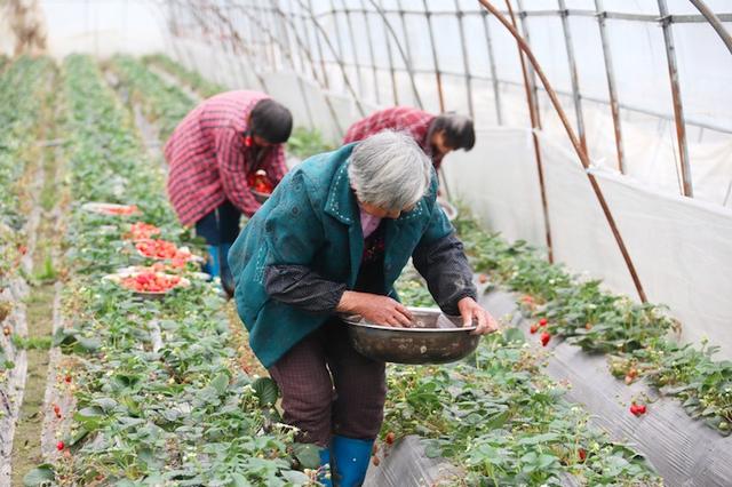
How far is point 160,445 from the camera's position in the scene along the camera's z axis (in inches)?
137

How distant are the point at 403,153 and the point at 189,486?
46.3 inches

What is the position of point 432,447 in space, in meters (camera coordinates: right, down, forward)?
(0.25, 0.75, 3.91)

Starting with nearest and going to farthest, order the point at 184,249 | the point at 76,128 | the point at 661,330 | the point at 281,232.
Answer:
the point at 281,232, the point at 661,330, the point at 184,249, the point at 76,128

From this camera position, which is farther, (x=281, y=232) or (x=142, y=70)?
(x=142, y=70)

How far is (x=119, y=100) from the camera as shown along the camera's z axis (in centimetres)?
1959

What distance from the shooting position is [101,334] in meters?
4.80

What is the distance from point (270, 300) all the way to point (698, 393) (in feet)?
6.19

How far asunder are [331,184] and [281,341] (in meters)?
0.61

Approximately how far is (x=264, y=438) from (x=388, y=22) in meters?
7.99

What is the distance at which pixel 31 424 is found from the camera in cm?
500

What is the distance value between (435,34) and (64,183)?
150 inches

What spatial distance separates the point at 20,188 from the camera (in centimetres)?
880

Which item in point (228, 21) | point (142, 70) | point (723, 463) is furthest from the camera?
point (142, 70)

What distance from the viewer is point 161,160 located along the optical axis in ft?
41.6

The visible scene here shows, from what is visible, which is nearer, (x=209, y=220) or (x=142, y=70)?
(x=209, y=220)

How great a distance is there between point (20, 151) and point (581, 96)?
5.67m

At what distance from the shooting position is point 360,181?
3168 millimetres

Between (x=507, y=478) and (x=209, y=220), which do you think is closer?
(x=507, y=478)

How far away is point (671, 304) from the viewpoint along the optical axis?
18.0ft

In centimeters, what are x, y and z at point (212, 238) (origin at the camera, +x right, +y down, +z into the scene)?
(-94, -3, 653)

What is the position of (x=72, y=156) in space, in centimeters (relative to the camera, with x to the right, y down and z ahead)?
(-274, -82, 995)

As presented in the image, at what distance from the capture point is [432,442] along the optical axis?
3.96 meters
